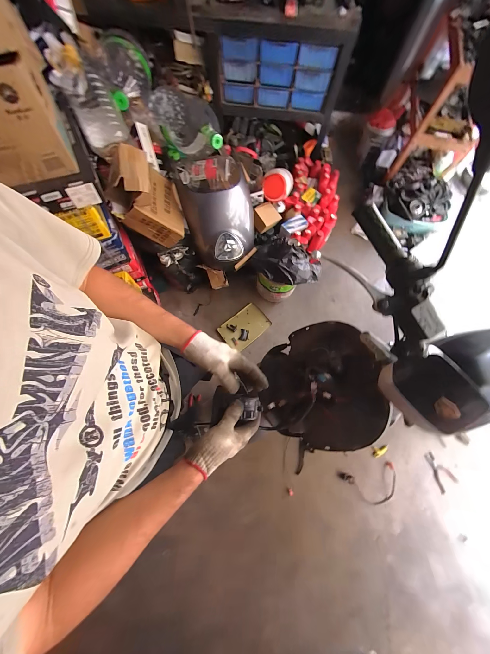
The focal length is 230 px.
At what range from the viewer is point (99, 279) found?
0.393 m

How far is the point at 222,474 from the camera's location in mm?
1318

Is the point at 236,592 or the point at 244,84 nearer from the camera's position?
the point at 236,592

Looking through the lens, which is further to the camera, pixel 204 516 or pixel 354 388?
pixel 204 516

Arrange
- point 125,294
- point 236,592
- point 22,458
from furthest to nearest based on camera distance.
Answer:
point 236,592 → point 125,294 → point 22,458

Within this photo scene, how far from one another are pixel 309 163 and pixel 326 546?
2490mm

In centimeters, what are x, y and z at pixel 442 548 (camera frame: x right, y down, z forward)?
(113.8, 127.3, 135.2)

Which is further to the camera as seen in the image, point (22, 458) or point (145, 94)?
point (145, 94)

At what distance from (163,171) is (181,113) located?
351mm

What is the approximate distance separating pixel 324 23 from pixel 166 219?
1.196 metres

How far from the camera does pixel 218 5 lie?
1.153 meters

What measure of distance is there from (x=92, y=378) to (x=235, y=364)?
10.20 inches

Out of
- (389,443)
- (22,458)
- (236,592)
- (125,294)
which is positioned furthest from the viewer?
(389,443)

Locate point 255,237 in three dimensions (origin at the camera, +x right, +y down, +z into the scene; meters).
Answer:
(0.076, -0.623, 1.627)

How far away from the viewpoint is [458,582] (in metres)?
1.236

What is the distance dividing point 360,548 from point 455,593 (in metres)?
0.503

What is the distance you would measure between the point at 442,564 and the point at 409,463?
56.8cm

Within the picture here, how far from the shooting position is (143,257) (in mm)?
1341

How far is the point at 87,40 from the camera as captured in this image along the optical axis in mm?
1291

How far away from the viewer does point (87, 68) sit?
914 mm

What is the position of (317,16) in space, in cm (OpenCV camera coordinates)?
(33.7, -144.2, 108.8)

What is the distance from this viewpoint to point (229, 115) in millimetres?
1599

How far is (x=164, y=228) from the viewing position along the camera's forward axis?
3.876 feet
